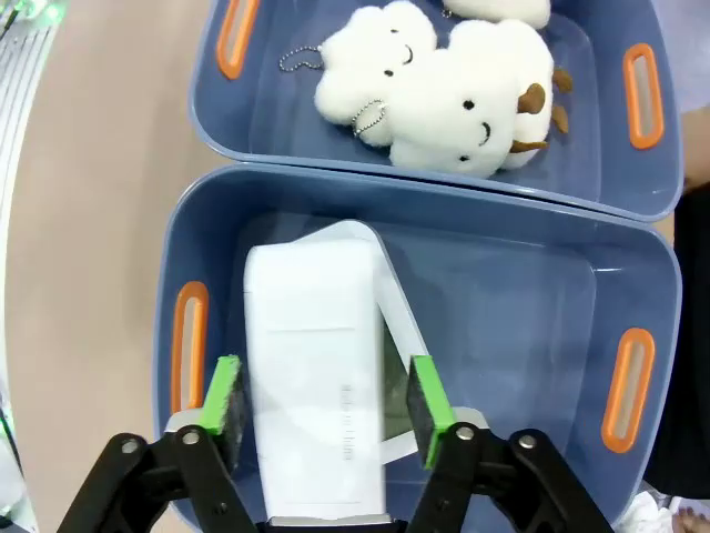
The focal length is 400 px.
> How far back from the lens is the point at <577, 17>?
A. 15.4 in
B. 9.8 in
B. 9.8 in
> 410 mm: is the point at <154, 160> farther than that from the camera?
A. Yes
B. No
B. No
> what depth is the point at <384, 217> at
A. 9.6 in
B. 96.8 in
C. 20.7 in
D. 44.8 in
A. 9.6 in
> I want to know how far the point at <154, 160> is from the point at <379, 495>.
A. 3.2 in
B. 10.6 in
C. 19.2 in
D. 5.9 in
B. 10.6 in
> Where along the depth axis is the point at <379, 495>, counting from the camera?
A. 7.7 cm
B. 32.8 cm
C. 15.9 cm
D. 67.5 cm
C. 15.9 cm
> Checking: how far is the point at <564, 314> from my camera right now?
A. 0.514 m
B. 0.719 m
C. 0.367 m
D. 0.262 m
D. 0.262 m
